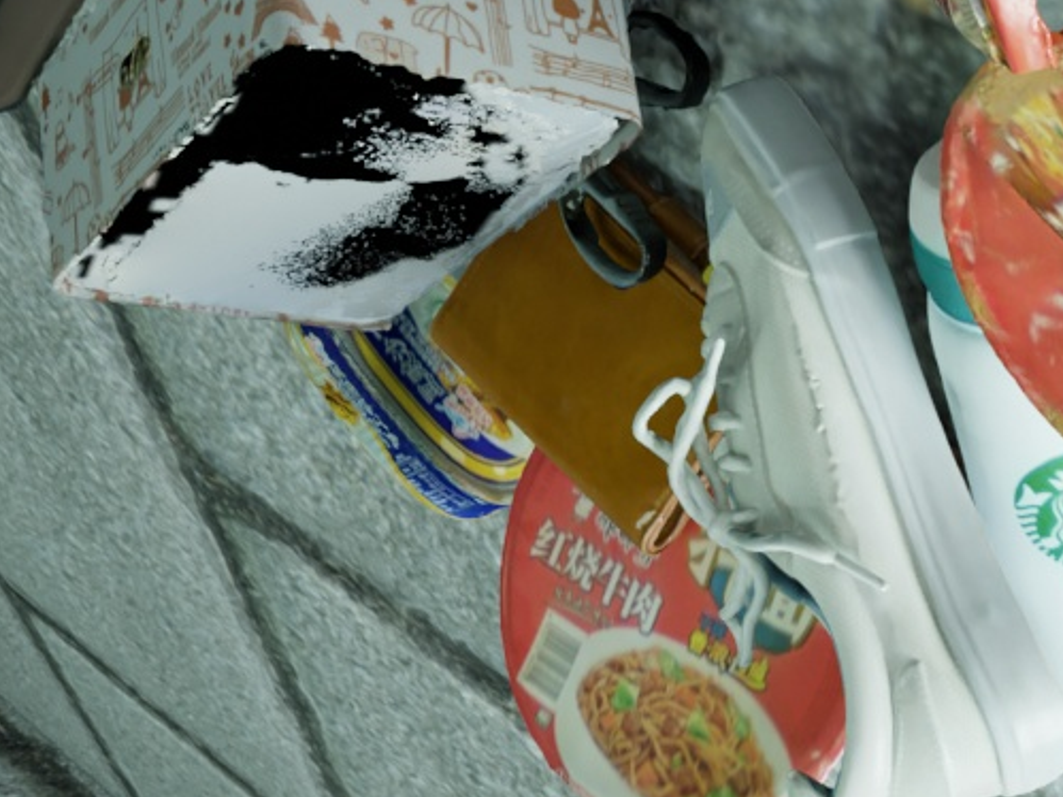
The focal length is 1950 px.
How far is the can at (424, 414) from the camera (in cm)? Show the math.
Edge pixels: (288, 324), (509, 502)
Real span ≈ 13.1 cm
Span in the image = √((509 − 288)² + (502 − 324)²) = 284 px
Depth = focal length × real span ÷ span in the image = 1950 × 13.1 ÷ 284 = 89.9 cm
